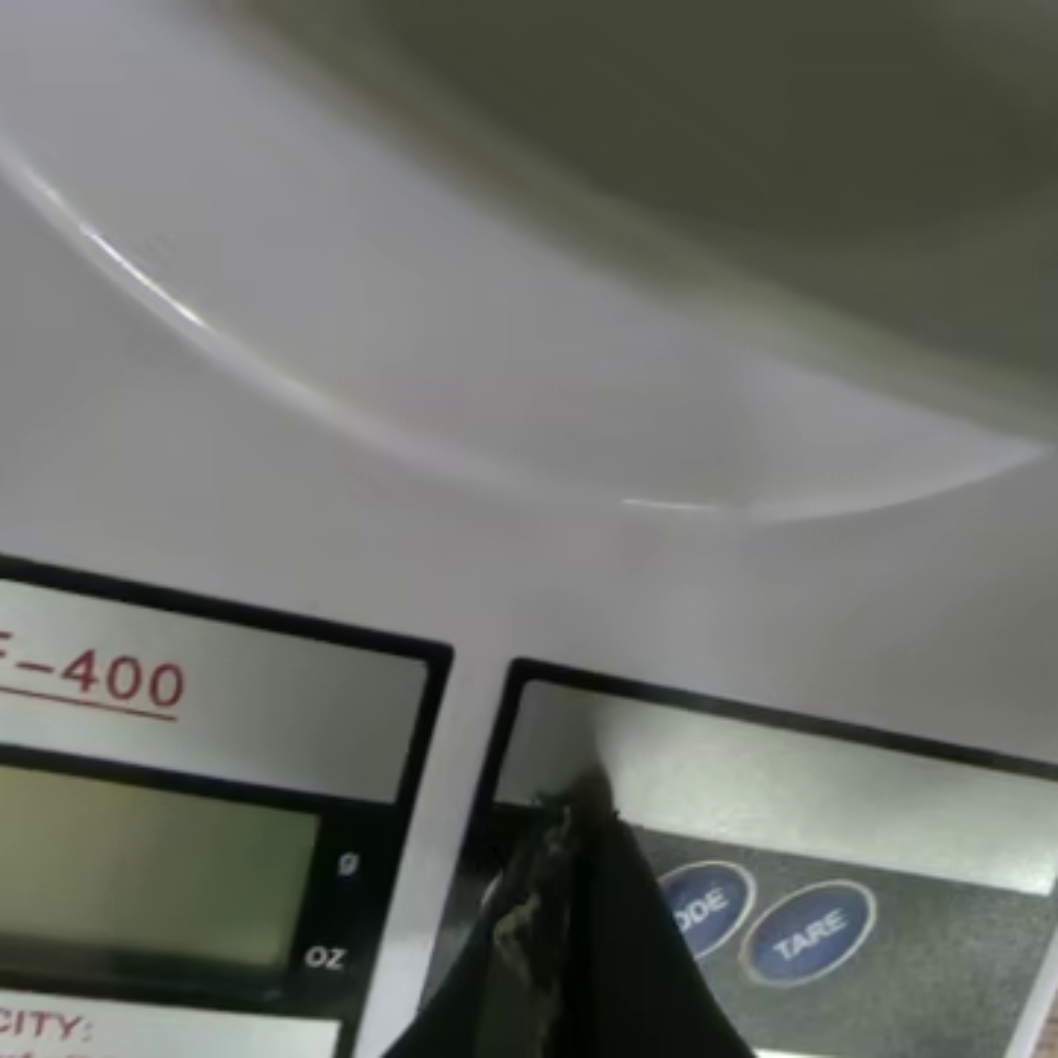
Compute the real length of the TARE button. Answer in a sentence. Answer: A ruler laid along the TARE button would read about 1.5 centimetres.
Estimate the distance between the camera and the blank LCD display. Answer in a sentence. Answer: From the lens, the blank LCD display is about 8.7 centimetres away.
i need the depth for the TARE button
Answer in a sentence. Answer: Looking through the camera, the TARE button is about 10.4 centimetres away.
